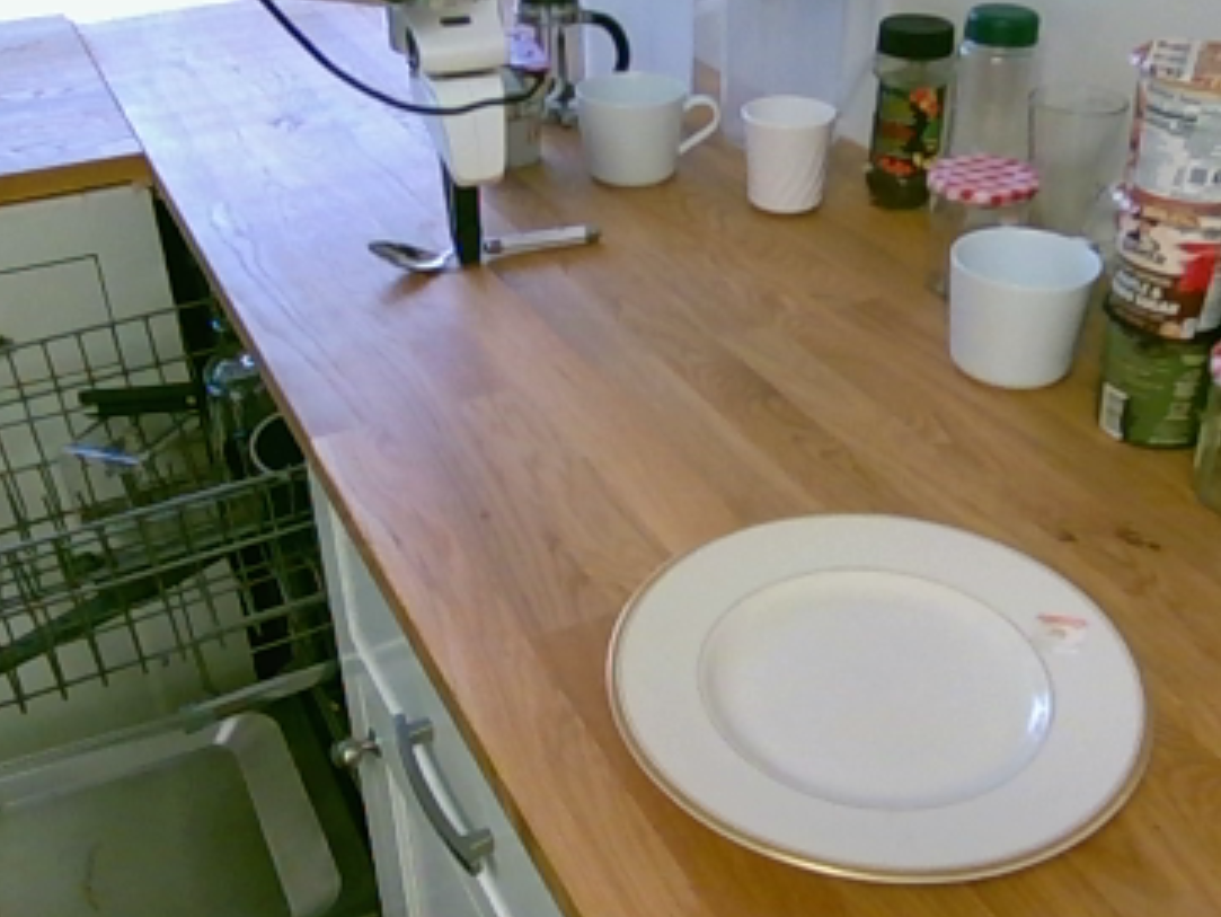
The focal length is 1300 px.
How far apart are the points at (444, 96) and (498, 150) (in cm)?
5.3
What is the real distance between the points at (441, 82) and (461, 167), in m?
0.06
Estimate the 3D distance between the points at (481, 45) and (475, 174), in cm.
8.9
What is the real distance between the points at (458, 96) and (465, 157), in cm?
4.2
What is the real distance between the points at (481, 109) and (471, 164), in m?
0.04
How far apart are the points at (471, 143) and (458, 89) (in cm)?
3.8
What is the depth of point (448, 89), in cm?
91.1
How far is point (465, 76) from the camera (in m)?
0.92
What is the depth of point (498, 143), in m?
0.93
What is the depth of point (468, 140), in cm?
92.3
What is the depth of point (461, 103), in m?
0.91
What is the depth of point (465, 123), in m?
0.92
